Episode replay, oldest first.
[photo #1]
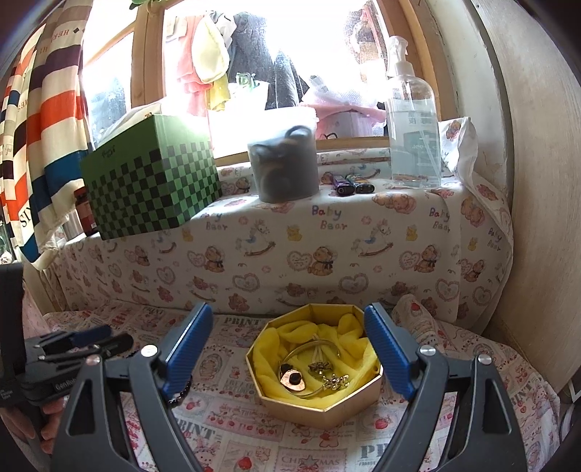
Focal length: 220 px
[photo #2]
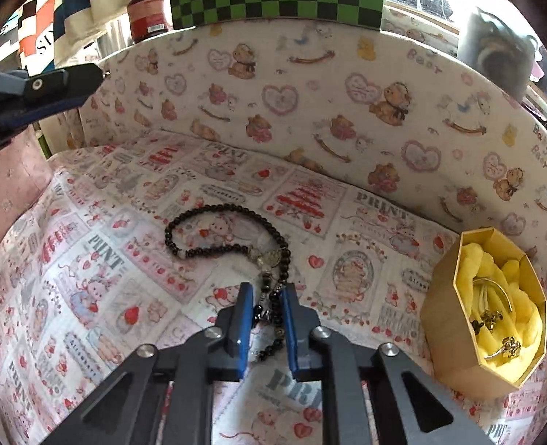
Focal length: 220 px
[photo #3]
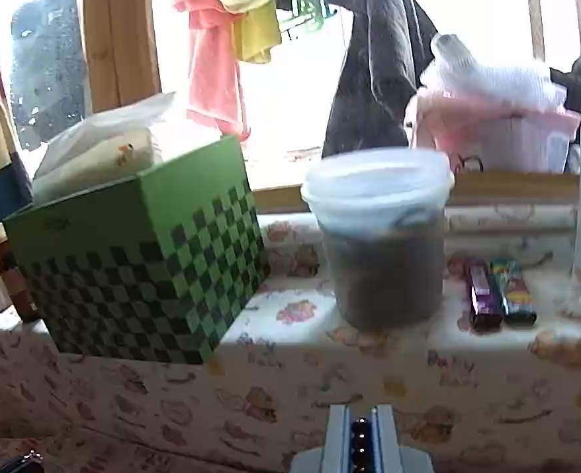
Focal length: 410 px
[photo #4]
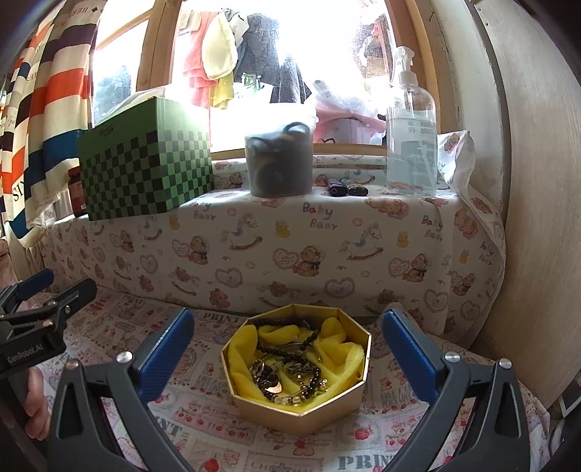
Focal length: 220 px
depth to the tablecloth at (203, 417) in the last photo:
132 mm
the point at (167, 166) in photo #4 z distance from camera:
207 mm
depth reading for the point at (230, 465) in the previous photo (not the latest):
342 mm
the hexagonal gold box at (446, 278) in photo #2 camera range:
103 mm
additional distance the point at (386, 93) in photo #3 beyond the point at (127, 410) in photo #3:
177 mm
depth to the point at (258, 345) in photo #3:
271 mm
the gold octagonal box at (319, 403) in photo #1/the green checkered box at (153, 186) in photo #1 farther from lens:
the green checkered box
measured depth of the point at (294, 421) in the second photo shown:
76 mm
